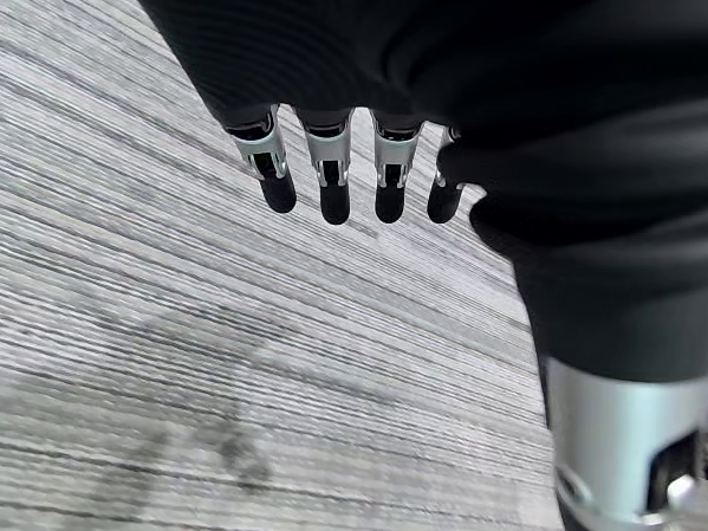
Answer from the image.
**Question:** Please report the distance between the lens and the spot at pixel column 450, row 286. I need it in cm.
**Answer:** 47.7 centimetres.

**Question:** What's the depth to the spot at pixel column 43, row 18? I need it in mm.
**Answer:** 346 millimetres.

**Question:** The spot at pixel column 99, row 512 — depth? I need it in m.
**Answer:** 0.200 metres.

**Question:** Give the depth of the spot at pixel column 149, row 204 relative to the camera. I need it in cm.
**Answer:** 31.3 centimetres.

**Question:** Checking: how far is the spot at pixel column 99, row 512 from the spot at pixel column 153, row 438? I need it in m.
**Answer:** 0.045 metres.

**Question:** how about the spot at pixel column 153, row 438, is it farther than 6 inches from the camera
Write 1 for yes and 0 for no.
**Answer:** 1

